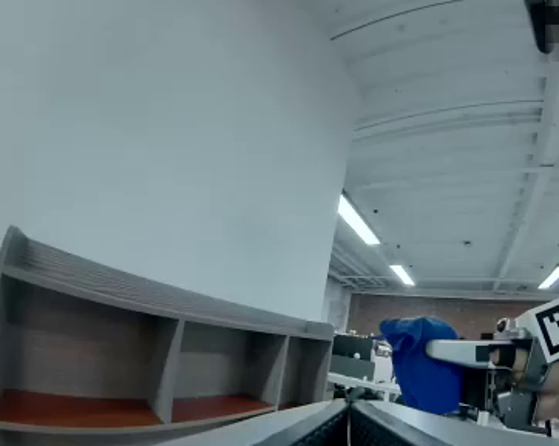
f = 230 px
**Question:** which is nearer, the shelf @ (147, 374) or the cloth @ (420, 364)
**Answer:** cloth

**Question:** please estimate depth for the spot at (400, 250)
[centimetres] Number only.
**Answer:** 348.9

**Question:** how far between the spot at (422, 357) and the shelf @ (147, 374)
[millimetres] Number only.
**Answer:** 568

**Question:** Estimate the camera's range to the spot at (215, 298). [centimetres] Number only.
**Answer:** 61.3

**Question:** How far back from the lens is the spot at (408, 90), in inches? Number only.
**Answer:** 57.1

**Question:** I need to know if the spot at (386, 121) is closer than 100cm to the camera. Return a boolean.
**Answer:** False

